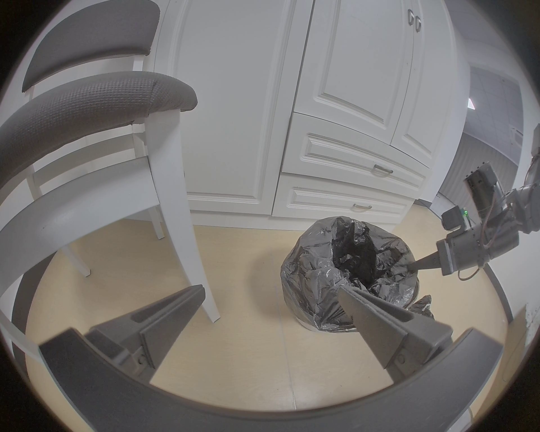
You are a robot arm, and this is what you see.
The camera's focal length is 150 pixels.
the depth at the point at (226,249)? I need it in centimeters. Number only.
50.8
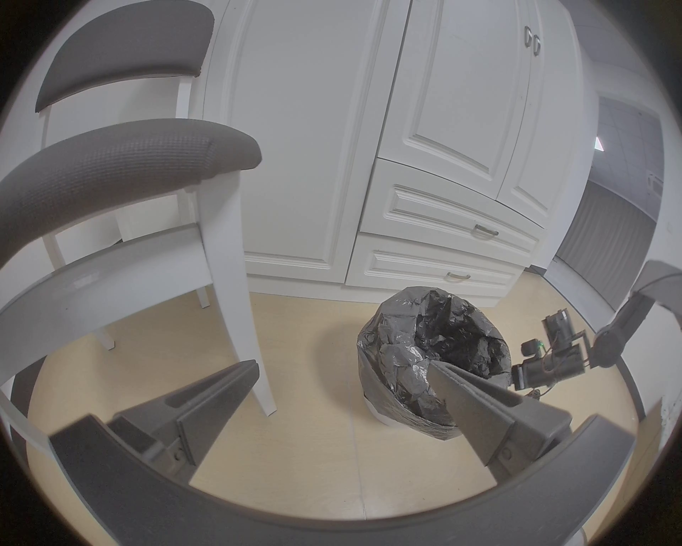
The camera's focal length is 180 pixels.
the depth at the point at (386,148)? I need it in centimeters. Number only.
35.4
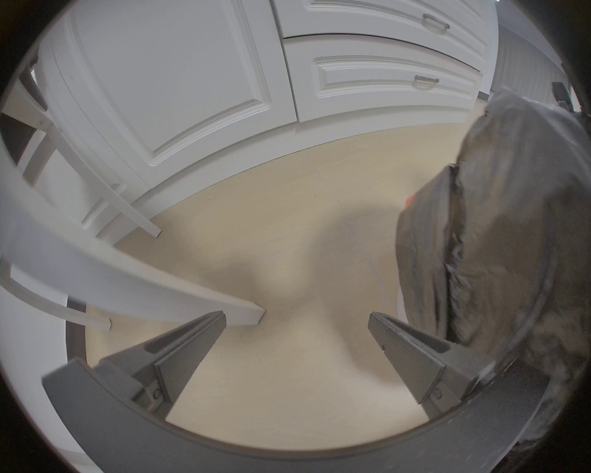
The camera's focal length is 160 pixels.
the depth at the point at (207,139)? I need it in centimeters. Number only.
28.4
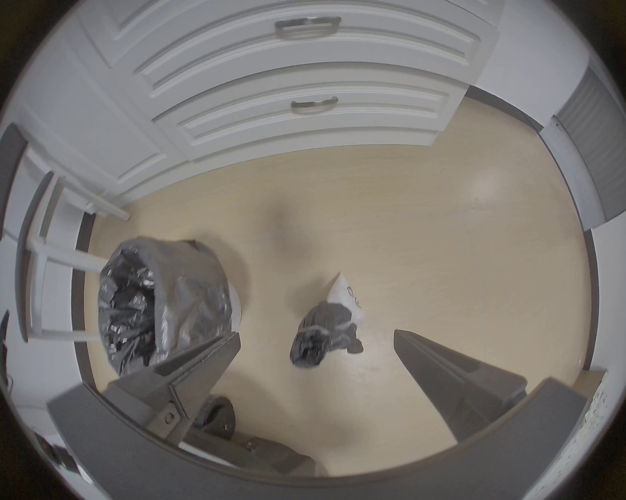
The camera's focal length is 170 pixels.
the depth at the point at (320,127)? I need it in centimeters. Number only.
39.2
